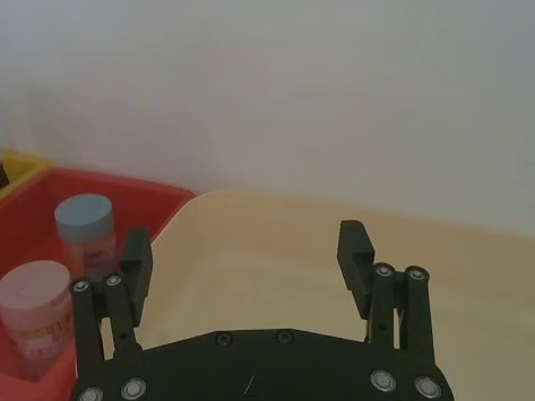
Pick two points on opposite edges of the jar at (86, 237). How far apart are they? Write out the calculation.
Real size: about 4.3 cm
Edges: (63, 241), (114, 233)
Size in pixels = sqrt((114 - 63)^2 + (241 - 233)^2) = 52 px
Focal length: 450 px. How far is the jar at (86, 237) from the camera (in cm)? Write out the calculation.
Distance = focal length * real size / size in pixels = 450 * 4.3 / 52 = 37.2 cm
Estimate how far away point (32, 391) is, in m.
0.25
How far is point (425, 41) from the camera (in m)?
0.34
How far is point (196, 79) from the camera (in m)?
0.42
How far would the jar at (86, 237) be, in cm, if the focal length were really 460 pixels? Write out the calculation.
Distance = focal length * real size / size in pixels = 460 * 4.3 / 52 = 38.0 cm
